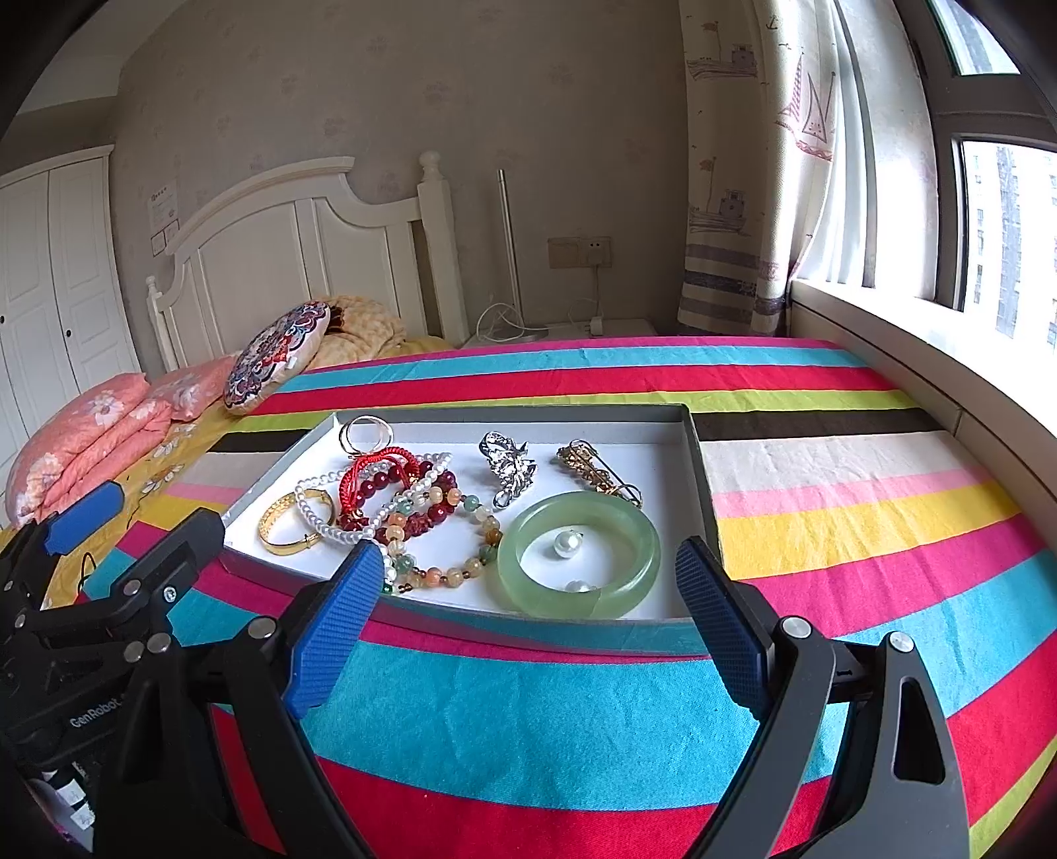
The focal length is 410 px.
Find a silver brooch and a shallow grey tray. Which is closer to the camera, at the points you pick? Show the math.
Silver brooch: at (509, 466), depth ≈ 26.2 cm
Shallow grey tray: at (699, 462), depth ≈ 21.3 cm
Comparison: 21.3 < 26.2
Closer to the camera: shallow grey tray
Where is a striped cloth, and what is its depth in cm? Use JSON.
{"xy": [528, 713], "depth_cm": 13.4}
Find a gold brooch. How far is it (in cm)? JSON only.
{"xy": [598, 473], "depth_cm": 24.9}
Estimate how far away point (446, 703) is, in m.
0.140
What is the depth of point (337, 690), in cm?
14.4
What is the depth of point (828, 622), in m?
0.139
